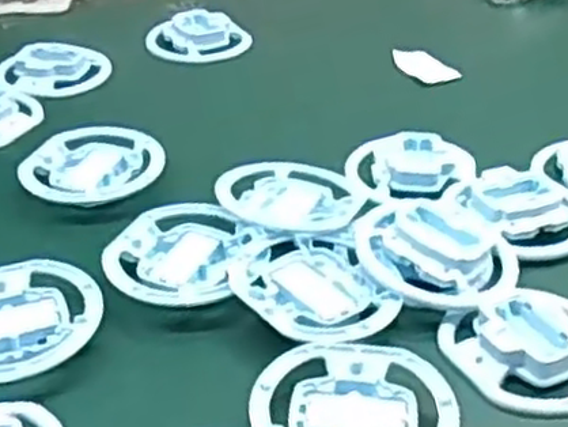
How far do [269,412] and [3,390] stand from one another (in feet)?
0.496

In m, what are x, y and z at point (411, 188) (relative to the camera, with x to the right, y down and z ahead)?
(0.099, -0.020, 0.718)

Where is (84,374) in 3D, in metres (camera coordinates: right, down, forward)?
(-0.114, 0.092, 0.540)

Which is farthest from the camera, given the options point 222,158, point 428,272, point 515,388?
point 222,158

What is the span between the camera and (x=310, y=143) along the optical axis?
838 millimetres

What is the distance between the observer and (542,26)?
1.053m

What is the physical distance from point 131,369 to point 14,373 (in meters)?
0.065

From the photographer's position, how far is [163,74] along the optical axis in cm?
91.8

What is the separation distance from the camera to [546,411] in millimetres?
527

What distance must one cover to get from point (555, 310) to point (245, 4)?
641 millimetres

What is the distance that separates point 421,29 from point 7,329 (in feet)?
2.091

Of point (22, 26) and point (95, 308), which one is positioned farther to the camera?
point (22, 26)

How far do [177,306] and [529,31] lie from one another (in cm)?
63.6

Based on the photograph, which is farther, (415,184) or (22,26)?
(22,26)

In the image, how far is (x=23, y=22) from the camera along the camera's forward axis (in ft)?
3.413

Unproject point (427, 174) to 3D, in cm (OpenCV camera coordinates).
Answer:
(11.2, -3.0, 72.0)

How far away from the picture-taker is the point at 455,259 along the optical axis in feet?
1.947

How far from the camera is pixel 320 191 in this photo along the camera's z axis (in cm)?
69.2

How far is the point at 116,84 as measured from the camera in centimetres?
89.8

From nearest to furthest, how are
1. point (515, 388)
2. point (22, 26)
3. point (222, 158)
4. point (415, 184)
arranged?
point (515, 388) → point (415, 184) → point (222, 158) → point (22, 26)

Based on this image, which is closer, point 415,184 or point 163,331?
point 163,331

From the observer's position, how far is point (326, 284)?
0.599 metres

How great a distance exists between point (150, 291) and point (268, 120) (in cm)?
32.5
